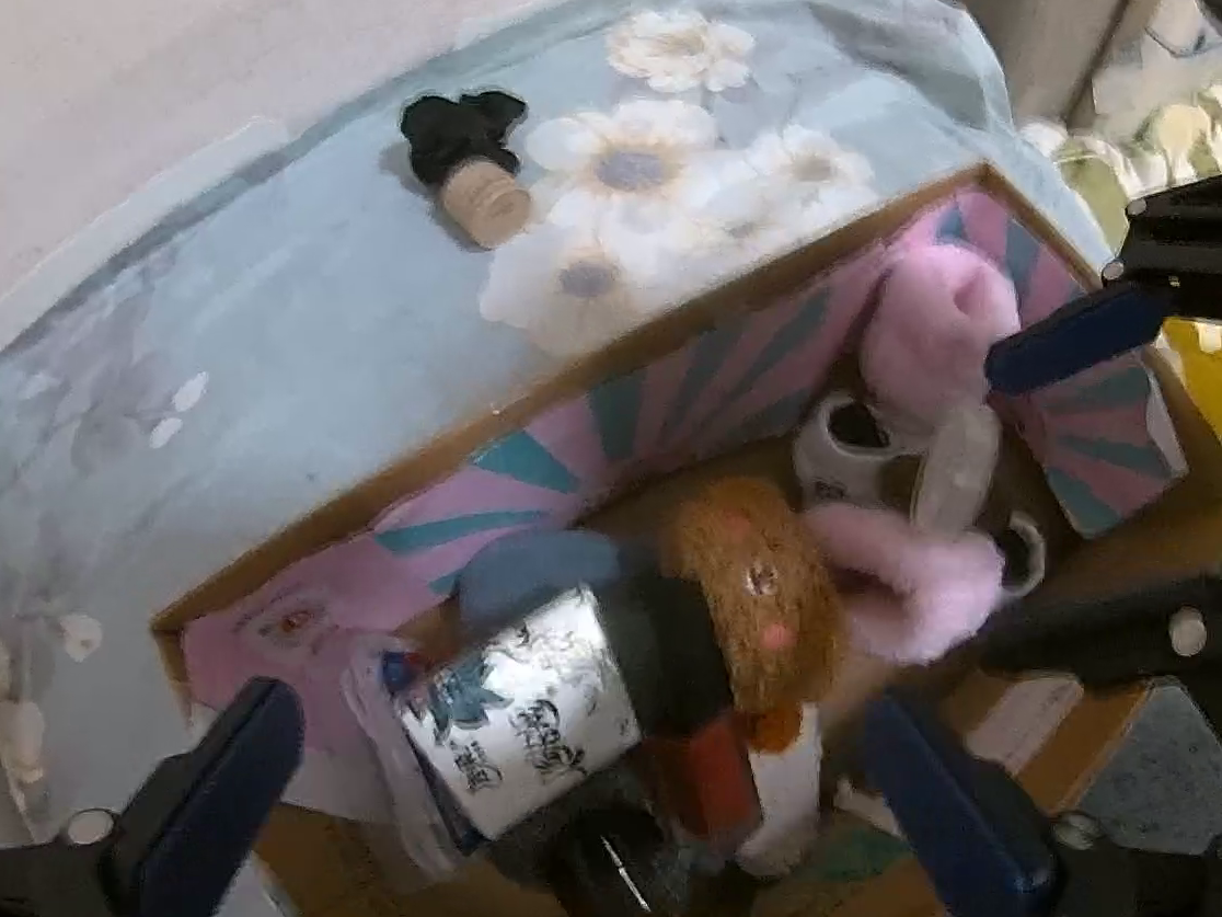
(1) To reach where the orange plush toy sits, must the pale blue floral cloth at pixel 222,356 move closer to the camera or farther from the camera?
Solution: Closer.
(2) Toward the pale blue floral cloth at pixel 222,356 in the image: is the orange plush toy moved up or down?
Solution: Up.
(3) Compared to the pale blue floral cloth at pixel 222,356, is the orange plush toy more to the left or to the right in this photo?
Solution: Right.
